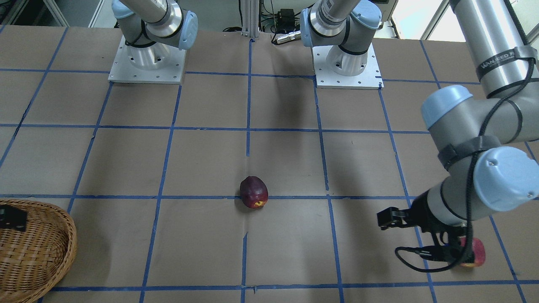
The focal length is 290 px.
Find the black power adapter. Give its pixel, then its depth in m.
(285, 19), 2.232 m
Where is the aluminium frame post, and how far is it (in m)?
(250, 8), 1.086 m
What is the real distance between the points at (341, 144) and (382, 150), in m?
0.133
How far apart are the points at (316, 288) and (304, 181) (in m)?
0.297
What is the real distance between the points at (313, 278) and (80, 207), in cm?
66.2
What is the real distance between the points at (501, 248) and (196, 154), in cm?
91.6
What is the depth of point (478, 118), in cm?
42.4
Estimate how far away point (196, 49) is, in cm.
114.6
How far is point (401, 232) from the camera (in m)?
0.825
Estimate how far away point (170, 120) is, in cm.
97.8
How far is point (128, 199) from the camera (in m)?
0.831
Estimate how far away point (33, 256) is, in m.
0.726
